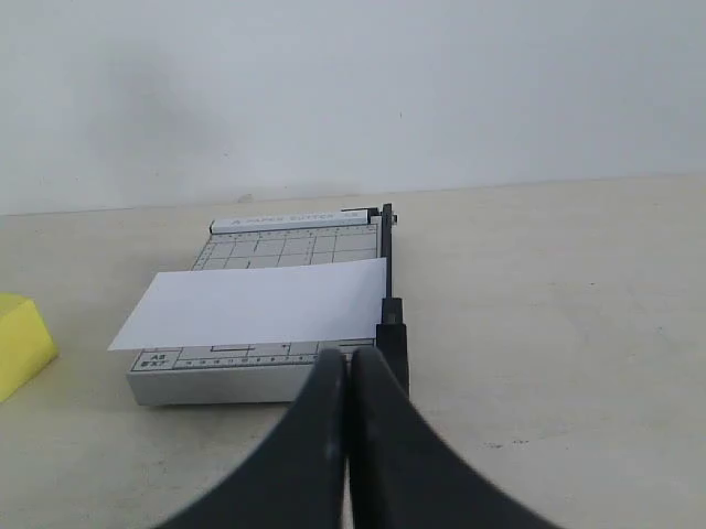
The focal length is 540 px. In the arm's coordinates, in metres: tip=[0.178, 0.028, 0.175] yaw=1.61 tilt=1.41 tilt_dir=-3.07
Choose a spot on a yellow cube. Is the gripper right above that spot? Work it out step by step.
Yellow cube: pixel (28, 347)
Where the gripper would land: below the image
Gap right in the image ≈ -0.283 m
Gap up in the image ≈ 0.255 m
Image right, in the arm's axes = (cos(yaw), sin(yaw)) = (cos(1.61), sin(1.61)) = (-0.039, 0.999)
Image up, in the arm's axes = (-sin(yaw), cos(yaw)) = (-0.999, -0.039)
Move = gap right × image right + gap up × image up = -0.283 × (-0.039, 0.999) + 0.255 × (-0.999, -0.039) = (-0.244, -0.293) m
Goal = tip + move = (0.178, 0.028) + (-0.244, -0.293) = (-0.066, -0.265) m
Length of the move = √((-0.244)² + (-0.293)²) = 0.381 m
Lined up (within 0.02 m)? 0.381 ≥ 0.02, so no
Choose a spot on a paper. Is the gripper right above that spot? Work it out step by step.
Paper: pixel (314, 302)
Where the gripper would land: below the image
Gap right in the image ≈ -0.048 m
Gap up in the image ≈ 0.263 m
Image right, in the arm's axes = (cos(yaw), sin(yaw)) = (cos(1.61), sin(1.61)) = (-0.039, 0.999)
Image up, in the arm's axes = (-sin(yaw), cos(yaw)) = (-0.999, -0.039)
Move = gap right × image right + gap up × image up = -0.048 × (-0.039, 0.999) + 0.263 × (-0.999, -0.039) = (-0.261, -0.058) m
Goal = tip + move = (0.178, 0.028) + (-0.261, -0.058) = (-0.083, -0.030) m
Length of the move = √((-0.261)² + (-0.058)²) = 0.267 m
Lined up (within 0.02 m)? 0.267 ≥ 0.02, so no
